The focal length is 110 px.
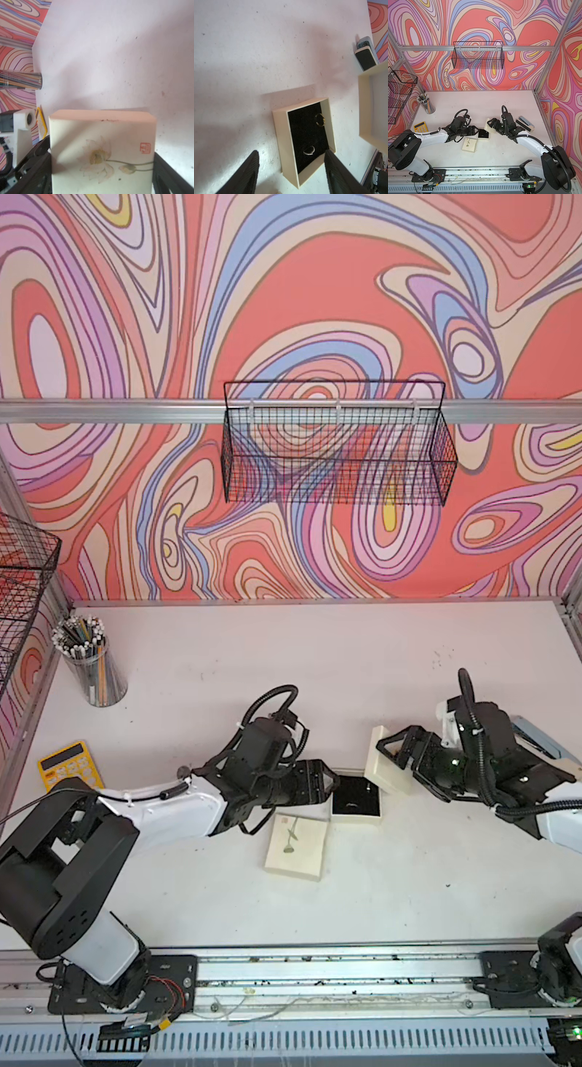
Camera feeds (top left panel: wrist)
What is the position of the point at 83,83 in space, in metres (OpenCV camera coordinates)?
(-0.036, -0.033, 0.296)

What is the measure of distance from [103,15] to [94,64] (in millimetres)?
99

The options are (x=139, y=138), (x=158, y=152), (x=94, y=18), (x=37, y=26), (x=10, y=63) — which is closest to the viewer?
(x=139, y=138)

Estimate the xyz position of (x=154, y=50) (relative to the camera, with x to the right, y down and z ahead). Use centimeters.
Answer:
(8.7, -6.6, 15.9)

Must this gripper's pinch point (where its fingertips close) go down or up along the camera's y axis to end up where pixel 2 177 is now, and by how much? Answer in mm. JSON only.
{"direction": "down", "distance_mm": 80}

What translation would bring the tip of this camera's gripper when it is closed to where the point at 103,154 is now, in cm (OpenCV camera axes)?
(0.0, -0.9, -1.1)

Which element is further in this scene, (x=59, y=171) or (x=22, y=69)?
(x=22, y=69)

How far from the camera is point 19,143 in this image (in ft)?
0.670

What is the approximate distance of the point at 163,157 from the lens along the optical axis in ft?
0.511

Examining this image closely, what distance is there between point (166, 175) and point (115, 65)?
0.180 meters

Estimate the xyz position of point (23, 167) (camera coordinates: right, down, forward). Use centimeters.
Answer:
(-11.6, 10.4, 17.8)

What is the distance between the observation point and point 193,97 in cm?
12.8

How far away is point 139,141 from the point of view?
0.080 m

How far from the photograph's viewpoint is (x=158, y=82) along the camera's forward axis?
157mm

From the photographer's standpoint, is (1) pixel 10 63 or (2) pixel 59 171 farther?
(1) pixel 10 63

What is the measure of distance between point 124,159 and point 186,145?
0.353ft

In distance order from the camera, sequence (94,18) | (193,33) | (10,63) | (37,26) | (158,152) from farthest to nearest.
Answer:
(10,63)
(37,26)
(94,18)
(158,152)
(193,33)

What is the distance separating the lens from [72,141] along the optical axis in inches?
3.38

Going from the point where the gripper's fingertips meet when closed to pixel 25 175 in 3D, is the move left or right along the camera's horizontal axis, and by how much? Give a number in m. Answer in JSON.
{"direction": "left", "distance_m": 0.050}

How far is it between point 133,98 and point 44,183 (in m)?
0.157

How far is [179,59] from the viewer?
0.449ft

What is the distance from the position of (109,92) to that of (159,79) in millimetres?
98

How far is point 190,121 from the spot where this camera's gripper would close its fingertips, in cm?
12.0

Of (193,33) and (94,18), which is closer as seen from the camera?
(193,33)

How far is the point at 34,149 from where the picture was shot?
8.75 inches

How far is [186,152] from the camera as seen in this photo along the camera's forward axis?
0.134m
